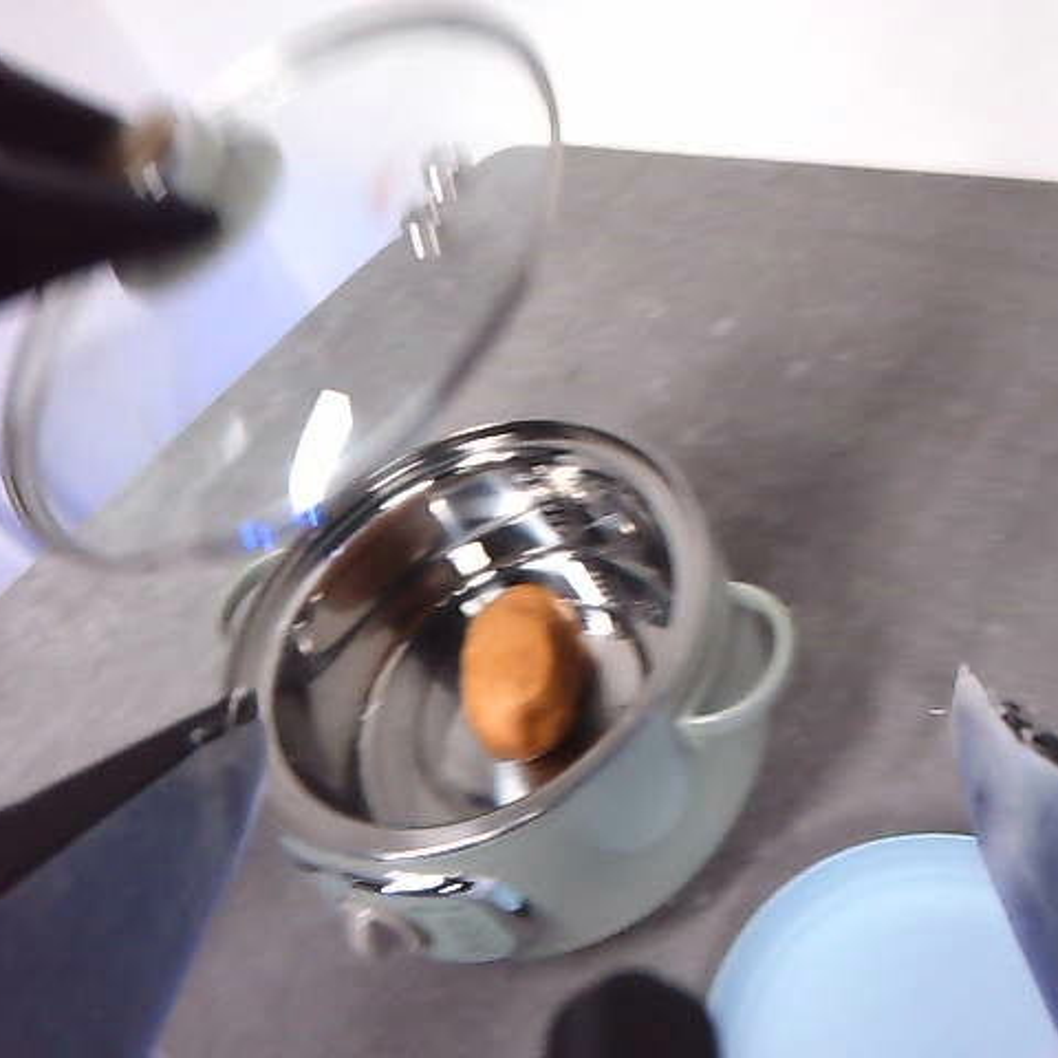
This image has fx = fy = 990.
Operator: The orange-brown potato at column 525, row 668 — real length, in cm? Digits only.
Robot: 9
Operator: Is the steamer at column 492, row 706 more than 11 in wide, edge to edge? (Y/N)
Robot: N
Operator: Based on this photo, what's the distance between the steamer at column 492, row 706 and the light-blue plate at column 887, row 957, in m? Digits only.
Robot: 0.20
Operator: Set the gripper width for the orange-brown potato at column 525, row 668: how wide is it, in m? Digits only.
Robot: 0.06
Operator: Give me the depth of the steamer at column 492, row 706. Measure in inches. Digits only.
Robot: 18
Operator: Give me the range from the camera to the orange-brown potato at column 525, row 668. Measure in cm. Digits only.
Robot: 45
